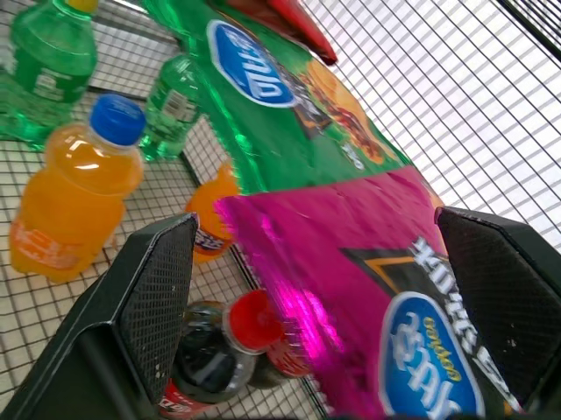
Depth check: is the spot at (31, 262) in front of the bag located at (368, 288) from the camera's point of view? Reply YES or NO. NO.
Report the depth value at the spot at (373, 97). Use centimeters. Roughly 49.7 cm.
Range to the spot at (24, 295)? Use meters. It's roughly 0.254 m from the lens.
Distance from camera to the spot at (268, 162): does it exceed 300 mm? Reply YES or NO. NO.
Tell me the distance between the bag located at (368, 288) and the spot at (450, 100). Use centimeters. It's about 42.3 cm.
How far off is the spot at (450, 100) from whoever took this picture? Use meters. Somewhere near 0.440 m.
